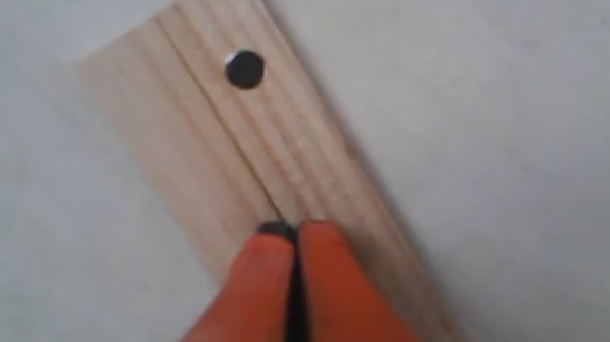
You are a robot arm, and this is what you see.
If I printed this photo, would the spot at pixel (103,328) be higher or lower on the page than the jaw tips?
lower
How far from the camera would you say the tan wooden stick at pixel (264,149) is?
~5.1 inches
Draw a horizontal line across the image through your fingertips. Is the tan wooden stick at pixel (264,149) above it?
yes
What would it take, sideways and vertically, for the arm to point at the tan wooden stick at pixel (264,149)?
left: 0.3 inches; up: 0.7 inches
